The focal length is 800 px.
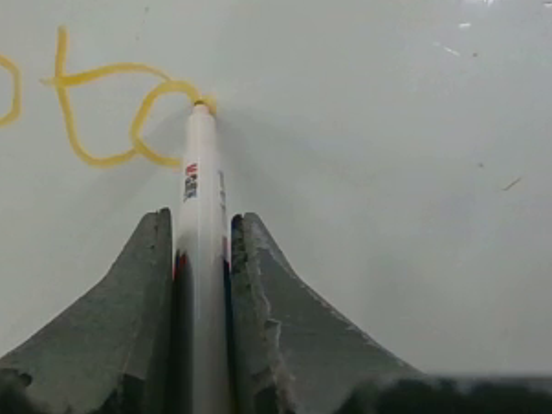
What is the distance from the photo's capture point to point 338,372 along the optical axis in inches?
3.12

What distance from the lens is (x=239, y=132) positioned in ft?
0.726

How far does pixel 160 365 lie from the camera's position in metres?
0.094

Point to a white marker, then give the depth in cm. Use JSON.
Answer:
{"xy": [202, 209], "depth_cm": 15.3}

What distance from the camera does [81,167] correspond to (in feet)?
0.754

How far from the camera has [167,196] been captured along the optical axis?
23.2 cm

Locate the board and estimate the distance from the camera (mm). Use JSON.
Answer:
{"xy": [540, 118], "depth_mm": 210}

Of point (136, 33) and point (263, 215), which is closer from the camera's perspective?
point (136, 33)

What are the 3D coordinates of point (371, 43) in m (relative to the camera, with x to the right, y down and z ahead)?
(0.025, -0.043, 0.208)

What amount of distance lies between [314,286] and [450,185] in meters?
0.050

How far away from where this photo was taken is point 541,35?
0.201 metres

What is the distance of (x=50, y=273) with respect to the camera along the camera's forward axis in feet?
0.806

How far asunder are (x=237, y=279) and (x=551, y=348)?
6.08 inches

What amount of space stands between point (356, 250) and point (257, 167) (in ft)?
0.124

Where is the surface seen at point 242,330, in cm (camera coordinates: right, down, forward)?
(-0.4, 1.5, 9.8)

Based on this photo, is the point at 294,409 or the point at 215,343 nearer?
the point at 294,409

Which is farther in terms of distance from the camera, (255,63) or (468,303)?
(468,303)

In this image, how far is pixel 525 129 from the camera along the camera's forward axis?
0.212 meters

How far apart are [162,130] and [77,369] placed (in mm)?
151
